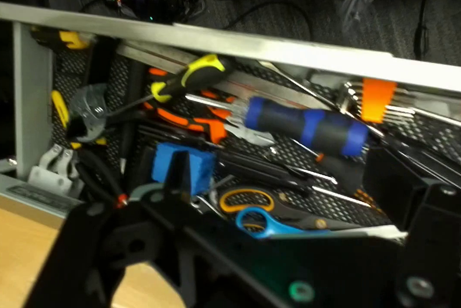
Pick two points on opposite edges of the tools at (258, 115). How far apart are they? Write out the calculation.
Actual size ≈ 19.5 cm
Endpoints: (188, 99), (365, 141)
Size in pixels = √((365 − 188)² + (141 − 99)²) = 182 px
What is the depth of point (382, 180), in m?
0.144
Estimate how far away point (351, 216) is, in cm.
32.7
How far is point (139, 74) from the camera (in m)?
0.381
